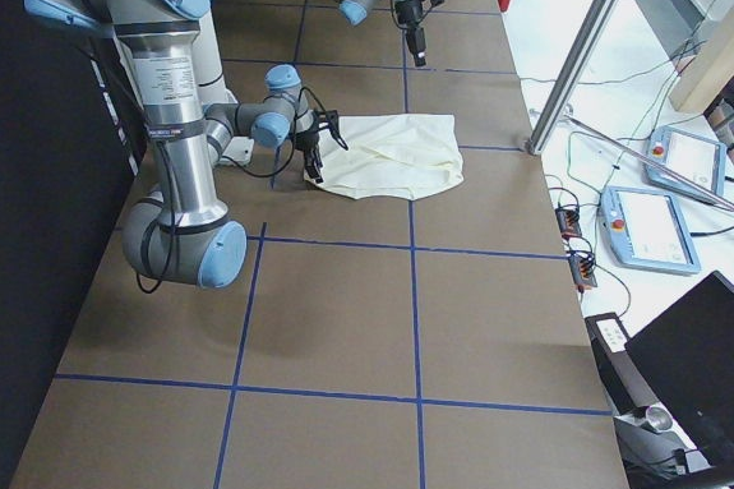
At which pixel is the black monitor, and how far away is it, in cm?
(687, 350), 86.4 cm
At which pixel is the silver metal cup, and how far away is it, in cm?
(659, 419), 106.4 cm
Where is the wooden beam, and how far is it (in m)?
(702, 77), 1.613 m
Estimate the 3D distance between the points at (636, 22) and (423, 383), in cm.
205.4
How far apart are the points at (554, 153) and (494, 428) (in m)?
1.028
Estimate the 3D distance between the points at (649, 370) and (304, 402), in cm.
72.0
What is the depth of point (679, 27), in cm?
344.8
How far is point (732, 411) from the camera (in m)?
0.818
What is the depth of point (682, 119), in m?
1.703
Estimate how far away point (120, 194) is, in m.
1.368
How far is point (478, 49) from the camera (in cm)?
178.0
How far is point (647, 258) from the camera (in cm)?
131.6
